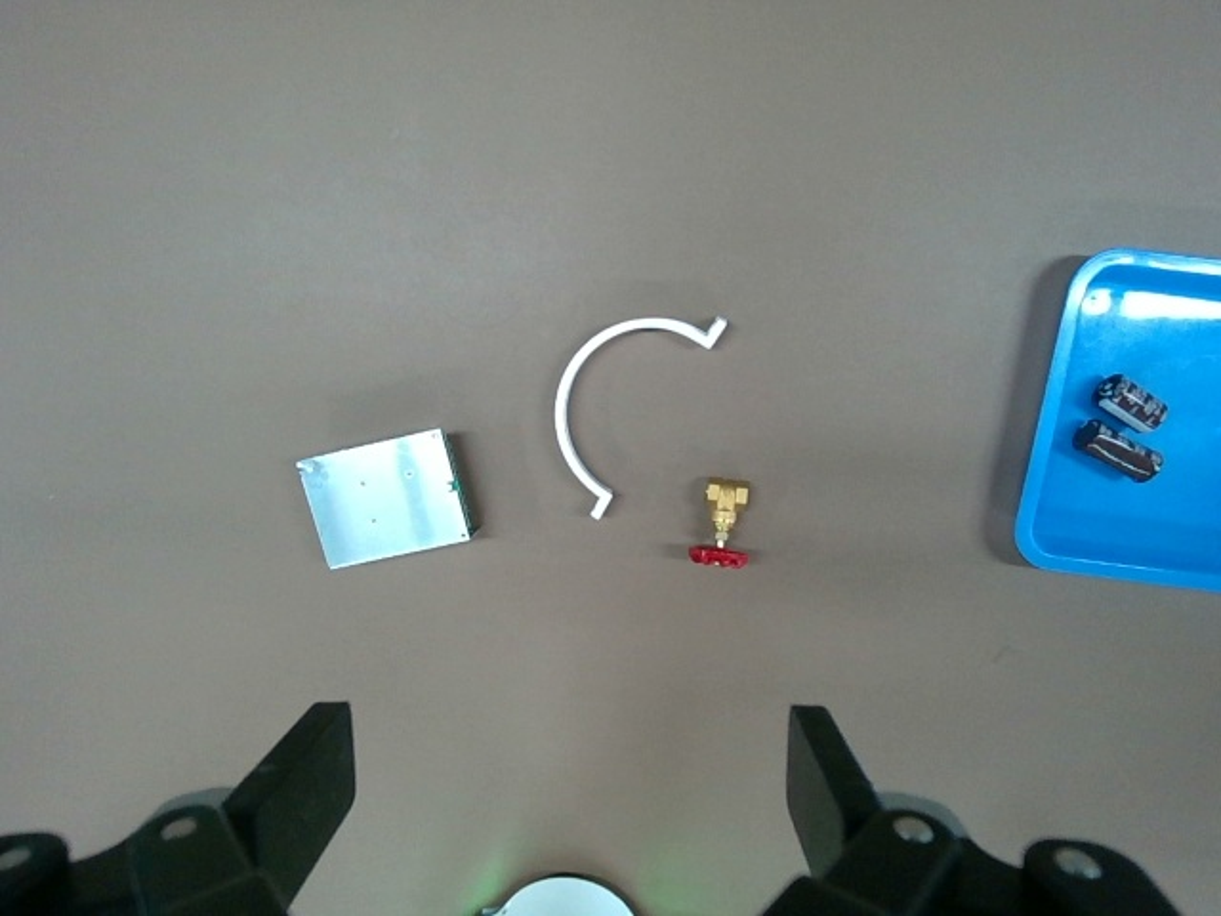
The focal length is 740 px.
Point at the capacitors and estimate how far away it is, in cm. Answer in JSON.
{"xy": [1134, 401], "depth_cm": 59.1}
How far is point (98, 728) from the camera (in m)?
0.719
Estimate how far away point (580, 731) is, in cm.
69.7
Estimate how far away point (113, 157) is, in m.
0.624
